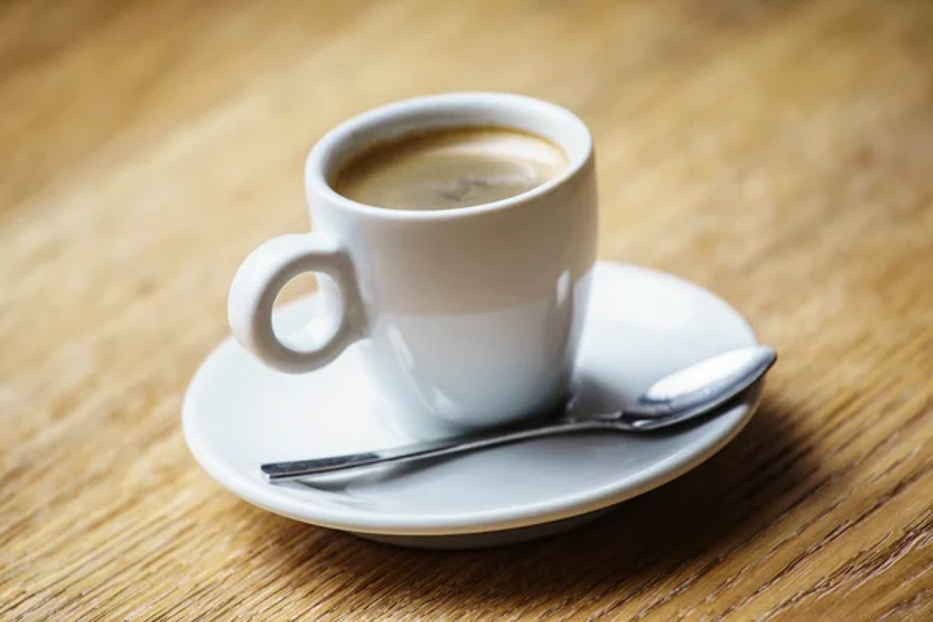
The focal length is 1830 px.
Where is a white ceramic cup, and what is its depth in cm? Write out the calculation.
Location: (440, 274)
Edges: (232, 321), (593, 240)
Size in pixels = √((593 − 232)² + (321 − 240)²) = 370 px
Physical size ≈ 7.6 cm
Distance = focal length × physical size ÷ size in pixels = 1830 × 7.6 ÷ 370 = 37.6 cm
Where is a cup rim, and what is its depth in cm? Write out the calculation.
Location: (423, 120)
Edges: (305, 164), (588, 129)
Size in pixels = √((588 − 305)² + (164 − 129)²) = 285 px
Physical size ≈ 6.3 cm
Distance = focal length × physical size ÷ size in pixels = 1830 × 6.3 ÷ 285 = 40.5 cm
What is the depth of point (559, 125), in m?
0.403
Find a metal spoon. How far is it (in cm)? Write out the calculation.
Location: (639, 415)
Edges: (271, 481), (775, 359)
Size in pixels = √((775 − 271)² + (481 − 359)²) = 519 px
Physical size ≈ 10.7 cm
Distance = focal length × physical size ÷ size in pixels = 1830 × 10.7 ÷ 519 = 37.7 cm
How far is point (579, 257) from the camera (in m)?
0.382
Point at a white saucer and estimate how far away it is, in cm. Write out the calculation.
Location: (482, 481)
Edges: (202, 462), (758, 387)
Size in pixels = √((758 − 202)² + (462 − 387)²) = 561 px
Physical size ≈ 11.7 cm
Distance = focal length × physical size ÷ size in pixels = 1830 × 11.7 ÷ 561 = 38.2 cm
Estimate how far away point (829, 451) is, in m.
0.383
